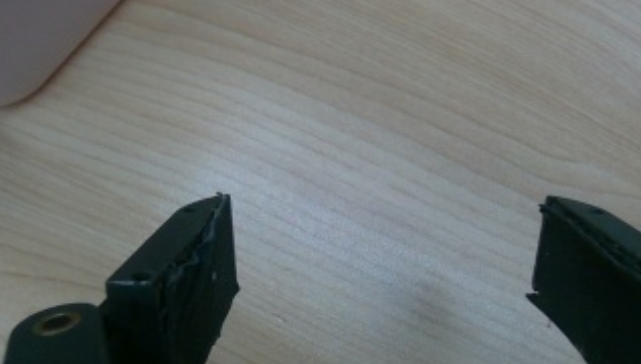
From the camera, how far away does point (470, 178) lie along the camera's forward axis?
151 millimetres

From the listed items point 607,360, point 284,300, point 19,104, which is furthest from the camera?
point 19,104

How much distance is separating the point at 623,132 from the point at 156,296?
6.69 inches

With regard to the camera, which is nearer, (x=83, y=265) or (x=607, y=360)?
(x=607, y=360)

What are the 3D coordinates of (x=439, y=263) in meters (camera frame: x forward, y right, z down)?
(0.141, 0.039, 0.027)

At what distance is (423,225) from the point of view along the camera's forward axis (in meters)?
0.15

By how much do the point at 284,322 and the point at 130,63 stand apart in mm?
110

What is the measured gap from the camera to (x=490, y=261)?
141 millimetres

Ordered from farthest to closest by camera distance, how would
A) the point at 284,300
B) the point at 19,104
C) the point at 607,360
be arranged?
the point at 19,104, the point at 284,300, the point at 607,360

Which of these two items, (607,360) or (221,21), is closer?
(607,360)

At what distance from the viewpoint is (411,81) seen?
165 millimetres

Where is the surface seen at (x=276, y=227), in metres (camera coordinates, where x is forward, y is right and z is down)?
(0.146, -0.014, 0.015)

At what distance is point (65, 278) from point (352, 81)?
11.6 centimetres

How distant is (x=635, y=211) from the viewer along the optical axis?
0.484 feet

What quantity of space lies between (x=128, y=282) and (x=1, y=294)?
0.343 ft

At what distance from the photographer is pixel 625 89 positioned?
16.4cm

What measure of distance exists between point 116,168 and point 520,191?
0.14 meters

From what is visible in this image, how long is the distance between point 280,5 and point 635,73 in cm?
14.4

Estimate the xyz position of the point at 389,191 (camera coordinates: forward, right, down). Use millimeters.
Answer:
(150, 24, 3)

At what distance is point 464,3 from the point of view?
0.584 feet

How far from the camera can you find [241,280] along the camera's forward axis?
0.14m

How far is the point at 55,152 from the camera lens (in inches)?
6.13

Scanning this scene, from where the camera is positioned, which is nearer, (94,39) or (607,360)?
(607,360)
